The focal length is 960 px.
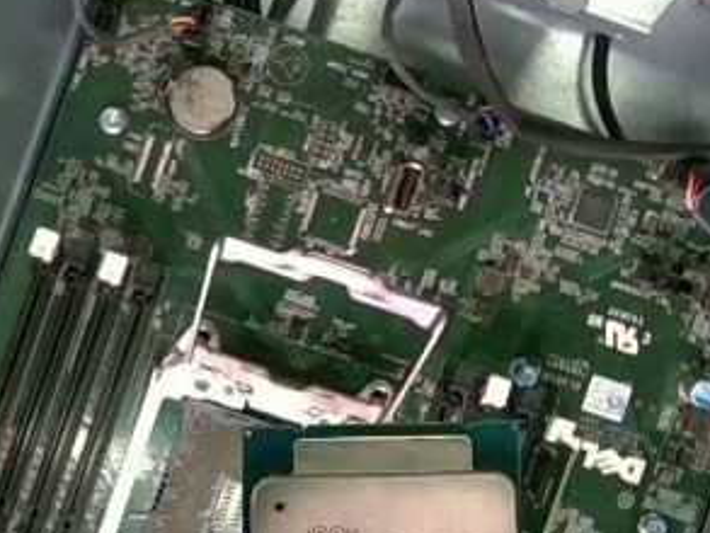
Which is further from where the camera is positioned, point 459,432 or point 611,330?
point 611,330

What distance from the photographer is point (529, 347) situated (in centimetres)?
29.5

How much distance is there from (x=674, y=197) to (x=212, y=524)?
0.171 metres

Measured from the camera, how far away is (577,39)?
30.3 cm

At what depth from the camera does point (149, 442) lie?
0.287m

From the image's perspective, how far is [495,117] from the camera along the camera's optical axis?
272 mm

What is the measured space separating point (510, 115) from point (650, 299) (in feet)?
0.251

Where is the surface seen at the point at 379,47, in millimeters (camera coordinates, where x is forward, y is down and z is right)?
(298, -69, 7)

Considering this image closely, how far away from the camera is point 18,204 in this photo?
0.911ft

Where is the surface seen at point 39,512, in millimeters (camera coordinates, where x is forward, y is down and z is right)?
(285, 73, -94)

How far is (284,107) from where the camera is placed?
28.7cm

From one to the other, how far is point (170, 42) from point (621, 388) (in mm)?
172

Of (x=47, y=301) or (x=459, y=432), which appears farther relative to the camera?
(x=47, y=301)

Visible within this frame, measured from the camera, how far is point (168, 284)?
28.7cm

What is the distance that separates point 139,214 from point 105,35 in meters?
0.054

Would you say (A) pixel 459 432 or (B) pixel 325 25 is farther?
(B) pixel 325 25

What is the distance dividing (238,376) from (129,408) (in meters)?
0.036

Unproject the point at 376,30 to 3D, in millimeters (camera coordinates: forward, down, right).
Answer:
(299, -74, 7)

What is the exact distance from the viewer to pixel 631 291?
0.971 ft

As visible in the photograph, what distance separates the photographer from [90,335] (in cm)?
28.2

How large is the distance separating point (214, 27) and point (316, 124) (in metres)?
0.042
